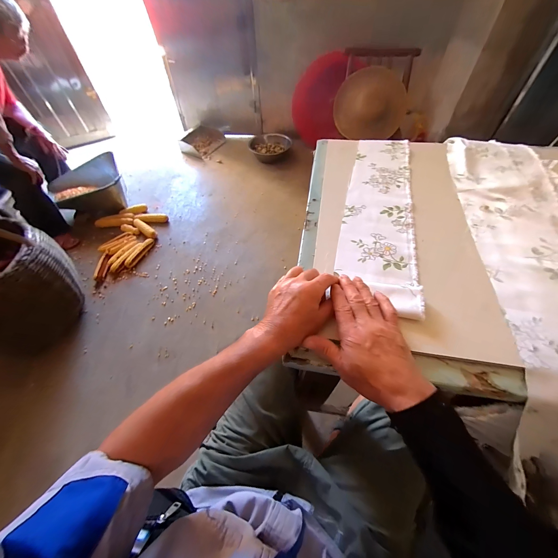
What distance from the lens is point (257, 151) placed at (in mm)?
1843

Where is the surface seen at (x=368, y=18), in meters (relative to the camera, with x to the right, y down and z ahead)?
(0.610, -1.769, 1.661)

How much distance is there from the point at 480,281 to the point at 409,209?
188mm

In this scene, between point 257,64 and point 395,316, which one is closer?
point 395,316

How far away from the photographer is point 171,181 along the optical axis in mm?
1608

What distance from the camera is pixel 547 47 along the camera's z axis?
3.801 ft

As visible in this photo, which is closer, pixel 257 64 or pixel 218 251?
pixel 218 251

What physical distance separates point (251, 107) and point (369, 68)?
0.975 meters

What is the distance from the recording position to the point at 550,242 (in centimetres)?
42.9

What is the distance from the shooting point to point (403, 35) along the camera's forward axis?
164.7 cm

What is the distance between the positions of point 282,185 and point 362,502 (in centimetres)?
170.5

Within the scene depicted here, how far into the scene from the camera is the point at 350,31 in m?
1.731

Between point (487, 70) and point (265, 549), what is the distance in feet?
6.576

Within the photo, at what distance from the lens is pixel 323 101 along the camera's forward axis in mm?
1589

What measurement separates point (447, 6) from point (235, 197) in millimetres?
1707

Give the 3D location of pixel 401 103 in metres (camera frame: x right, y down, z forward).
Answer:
(0.648, -0.926, 1.288)

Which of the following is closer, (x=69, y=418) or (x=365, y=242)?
(x=365, y=242)

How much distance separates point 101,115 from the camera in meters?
1.735

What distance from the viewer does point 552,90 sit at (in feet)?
4.108

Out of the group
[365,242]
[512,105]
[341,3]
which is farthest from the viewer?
[341,3]

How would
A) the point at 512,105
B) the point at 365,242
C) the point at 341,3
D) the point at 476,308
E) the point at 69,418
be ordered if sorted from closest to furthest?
the point at 476,308 → the point at 365,242 → the point at 69,418 → the point at 512,105 → the point at 341,3

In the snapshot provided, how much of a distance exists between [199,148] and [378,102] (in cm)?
127.6

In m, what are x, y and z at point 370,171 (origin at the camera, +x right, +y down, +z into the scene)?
(0.220, -0.256, 0.585)
